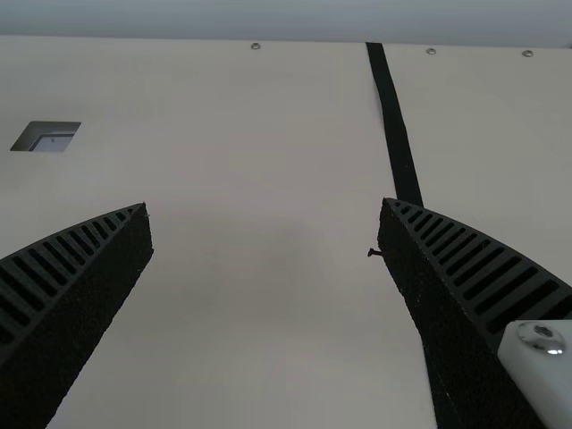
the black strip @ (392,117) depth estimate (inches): 16.5
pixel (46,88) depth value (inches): 17.8
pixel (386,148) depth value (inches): 15.3
